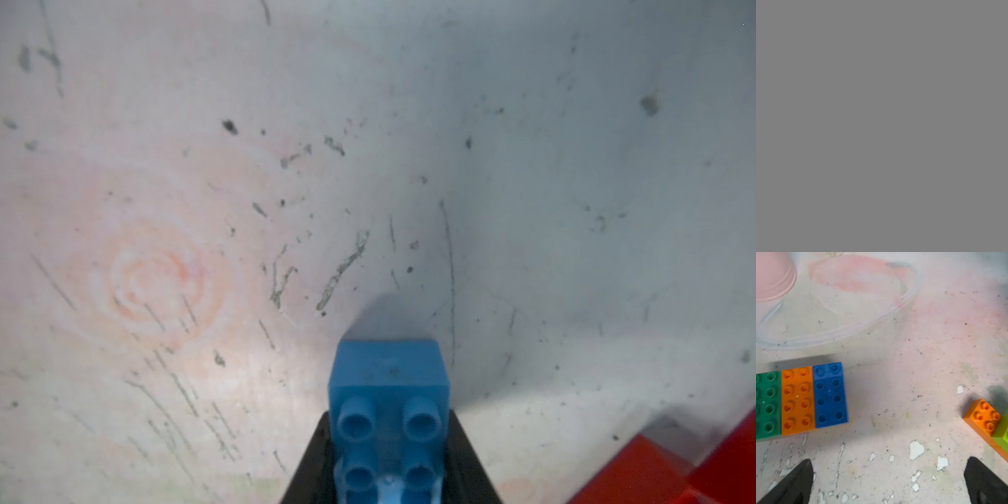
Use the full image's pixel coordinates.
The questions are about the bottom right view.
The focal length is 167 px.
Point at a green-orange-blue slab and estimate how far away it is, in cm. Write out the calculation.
Position in the image: (796, 402)
Opposite edges: (788, 369), (797, 433)
Size in pixels = sqrt((797 - 788)^2 + (433 - 369)^2) = 65 px
Actual size: about 6.4 cm
Depth = focal length * actual size / size in pixels = 167 * 6.4 / 65 = 16.4 cm
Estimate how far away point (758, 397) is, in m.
0.171
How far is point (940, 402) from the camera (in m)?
0.233
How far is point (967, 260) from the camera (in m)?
0.329
